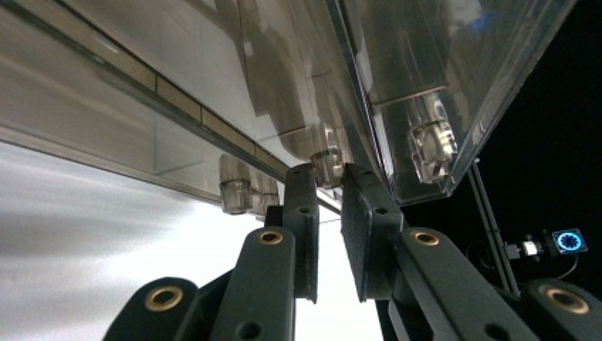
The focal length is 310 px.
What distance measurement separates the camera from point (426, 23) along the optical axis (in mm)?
52

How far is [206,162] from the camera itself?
8.6cm

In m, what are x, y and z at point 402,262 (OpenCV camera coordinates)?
(0.022, 0.020, 0.067)

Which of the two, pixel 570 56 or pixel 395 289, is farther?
pixel 570 56

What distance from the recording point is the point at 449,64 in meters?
0.064

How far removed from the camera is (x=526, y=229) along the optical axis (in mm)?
1008

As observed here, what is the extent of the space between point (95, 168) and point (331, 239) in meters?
0.250

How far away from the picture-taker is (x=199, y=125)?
0.197 feet

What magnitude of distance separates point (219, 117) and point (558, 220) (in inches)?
50.31

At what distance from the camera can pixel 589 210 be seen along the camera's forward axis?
98.2cm

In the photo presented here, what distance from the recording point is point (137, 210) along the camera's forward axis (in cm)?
9.3

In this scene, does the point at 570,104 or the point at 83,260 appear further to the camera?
the point at 570,104

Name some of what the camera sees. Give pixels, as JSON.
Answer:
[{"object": "small clear drawer knob", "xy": [325, 161]}]

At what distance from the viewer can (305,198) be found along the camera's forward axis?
0.268ft

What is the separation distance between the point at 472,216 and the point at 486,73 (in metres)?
1.139

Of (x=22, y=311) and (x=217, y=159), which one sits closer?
(x=22, y=311)

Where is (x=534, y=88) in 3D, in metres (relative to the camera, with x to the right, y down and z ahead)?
(0.854, -0.300, 1.118)

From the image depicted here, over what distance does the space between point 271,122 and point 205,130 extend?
1.4 cm
